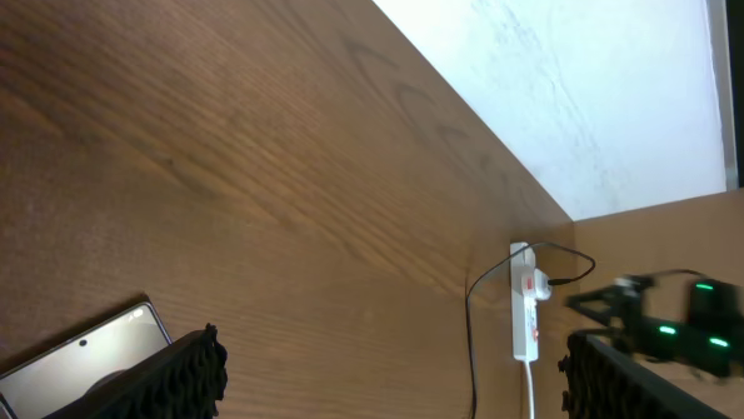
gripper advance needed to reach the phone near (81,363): 9.6 cm
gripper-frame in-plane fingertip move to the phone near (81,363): 18.3 cm to the left, then 10.6 cm down
